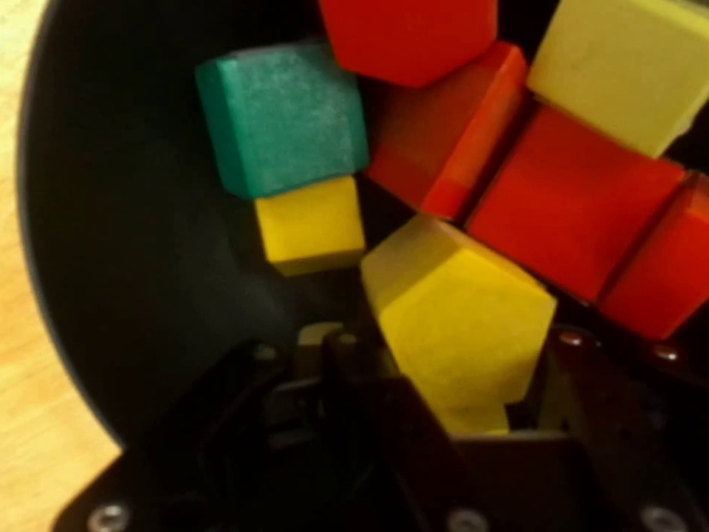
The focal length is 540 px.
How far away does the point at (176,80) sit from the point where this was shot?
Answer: About 13.4 cm.
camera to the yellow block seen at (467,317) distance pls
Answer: About 12.3 cm.
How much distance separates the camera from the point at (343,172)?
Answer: About 13.4 cm.
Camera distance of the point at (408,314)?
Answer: About 12.3 cm.
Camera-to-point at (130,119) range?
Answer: About 12.8 cm.
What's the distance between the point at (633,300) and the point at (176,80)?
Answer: About 12.1 cm.
